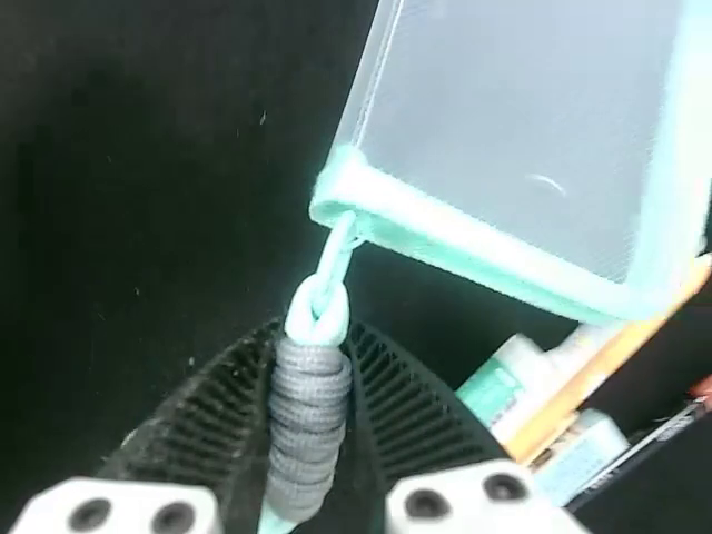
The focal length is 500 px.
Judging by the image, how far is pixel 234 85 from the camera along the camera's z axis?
18.3cm

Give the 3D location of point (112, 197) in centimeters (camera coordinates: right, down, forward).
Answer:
(-9.1, -2.5, 18.3)

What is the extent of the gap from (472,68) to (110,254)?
15.1 cm

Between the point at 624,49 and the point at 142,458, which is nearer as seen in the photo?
the point at 142,458

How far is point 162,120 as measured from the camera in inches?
7.17

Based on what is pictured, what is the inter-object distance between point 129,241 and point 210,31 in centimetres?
8.1

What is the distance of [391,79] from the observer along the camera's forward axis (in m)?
0.188

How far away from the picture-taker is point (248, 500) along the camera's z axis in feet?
0.294

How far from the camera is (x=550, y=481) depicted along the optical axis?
20.5 centimetres

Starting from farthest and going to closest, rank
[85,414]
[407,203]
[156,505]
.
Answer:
[85,414] → [407,203] → [156,505]

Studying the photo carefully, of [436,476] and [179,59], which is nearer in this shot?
[436,476]

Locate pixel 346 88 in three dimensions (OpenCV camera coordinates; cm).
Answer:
(-0.7, -6.7, 18.7)

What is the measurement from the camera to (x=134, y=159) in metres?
0.182

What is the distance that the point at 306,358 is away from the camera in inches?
4.34

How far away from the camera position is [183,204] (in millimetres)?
186

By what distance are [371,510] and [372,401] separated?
22 millimetres

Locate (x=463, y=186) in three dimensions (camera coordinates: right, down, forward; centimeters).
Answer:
(3.8, -3.1, 19.4)

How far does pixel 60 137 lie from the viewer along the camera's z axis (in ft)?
0.586

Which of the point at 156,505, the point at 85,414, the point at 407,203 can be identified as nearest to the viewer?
the point at 156,505

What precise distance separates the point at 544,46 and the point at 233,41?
0.384 feet

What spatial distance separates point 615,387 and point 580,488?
0.145 ft

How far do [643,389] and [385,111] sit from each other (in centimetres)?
15.6

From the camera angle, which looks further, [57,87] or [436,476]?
[57,87]
